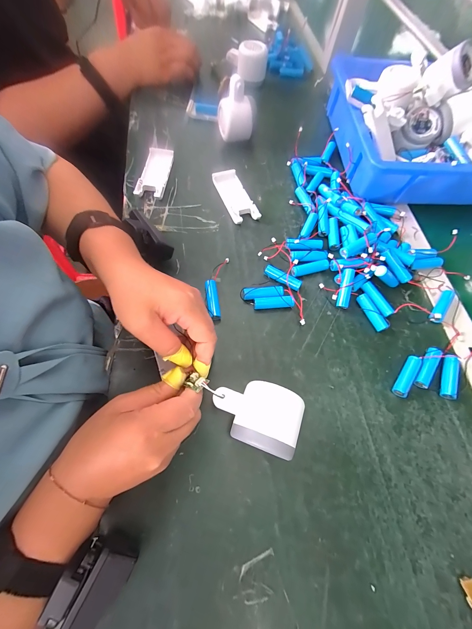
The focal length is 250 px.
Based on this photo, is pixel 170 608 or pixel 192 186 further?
pixel 192 186

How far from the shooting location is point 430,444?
265mm

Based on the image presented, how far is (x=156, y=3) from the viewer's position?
545 millimetres

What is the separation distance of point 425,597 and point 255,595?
0.147 metres

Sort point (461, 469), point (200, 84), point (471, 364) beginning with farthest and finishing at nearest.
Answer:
point (200, 84) → point (471, 364) → point (461, 469)

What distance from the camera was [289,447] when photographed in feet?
0.686

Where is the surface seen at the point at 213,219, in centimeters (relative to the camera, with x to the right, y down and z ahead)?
(-3.4, -14.1, 37.2)

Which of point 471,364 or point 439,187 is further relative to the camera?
point 439,187

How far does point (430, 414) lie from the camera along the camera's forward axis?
277 mm

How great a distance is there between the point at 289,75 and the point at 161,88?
0.929ft

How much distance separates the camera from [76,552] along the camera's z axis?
19.1 centimetres

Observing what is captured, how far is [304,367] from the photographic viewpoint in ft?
0.955

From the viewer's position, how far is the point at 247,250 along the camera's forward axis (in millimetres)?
351

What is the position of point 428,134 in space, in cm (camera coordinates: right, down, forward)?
(30.0, -28.0, 38.8)

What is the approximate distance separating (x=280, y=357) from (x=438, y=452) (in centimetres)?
18.9

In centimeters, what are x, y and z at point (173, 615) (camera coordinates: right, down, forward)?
(-5.0, 24.0, 19.9)

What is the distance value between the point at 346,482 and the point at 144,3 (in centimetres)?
95.2

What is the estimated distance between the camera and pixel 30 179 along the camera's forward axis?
251 mm

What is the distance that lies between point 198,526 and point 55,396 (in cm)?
17.5

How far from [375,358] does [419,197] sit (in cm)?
27.4

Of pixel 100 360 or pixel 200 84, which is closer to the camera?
pixel 100 360

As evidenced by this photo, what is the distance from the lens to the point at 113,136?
0.504 metres

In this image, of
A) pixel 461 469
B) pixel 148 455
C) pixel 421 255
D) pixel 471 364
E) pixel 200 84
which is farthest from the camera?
pixel 200 84
